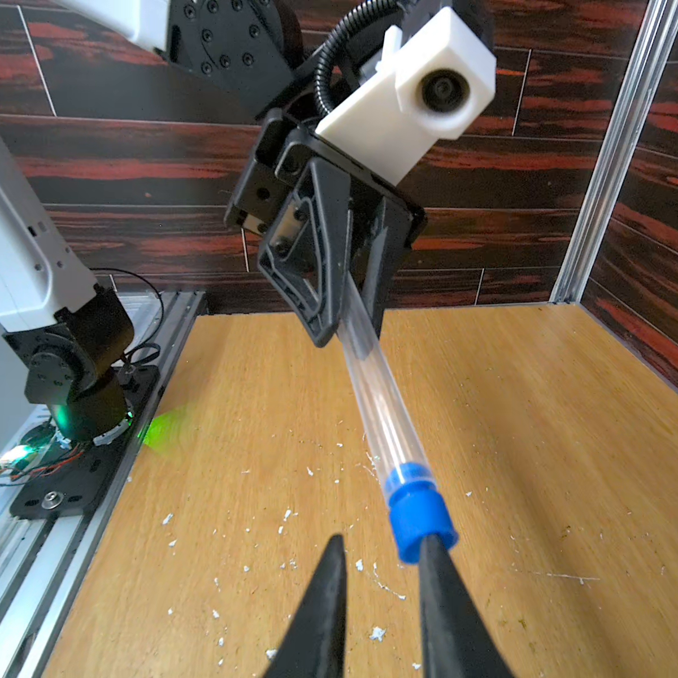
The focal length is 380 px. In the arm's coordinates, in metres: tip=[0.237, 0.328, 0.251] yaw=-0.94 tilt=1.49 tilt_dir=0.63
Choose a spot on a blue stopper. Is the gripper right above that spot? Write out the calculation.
Blue stopper: at (417, 509)
Where the gripper would land: below the picture
Offset right in the picture ≈ 0.010 m
Offset up in the picture ≈ 0.007 m
Picture right, in the arm's axes = (cos(yaw), sin(yaw)) = (cos(-0.94), sin(-0.94)) = (0.590, -0.808)
Picture up, in the arm's axes = (-sin(yaw), cos(yaw)) = (0.808, 0.590)
Move = offset right * picture right + offset up * picture up = 0.010 * (0.590, -0.808) + 0.007 * (0.808, 0.590) = (0.012, -0.004) m
Target = tip + move = (0.237, 0.328) + (0.012, -0.004) = (0.249, 0.324) m
Length of the move = sqrt(0.012^2 + (-0.004)^2) = 0.013 m
Lined up (within 0.02 m)? 0.013 < 0.02, so yes
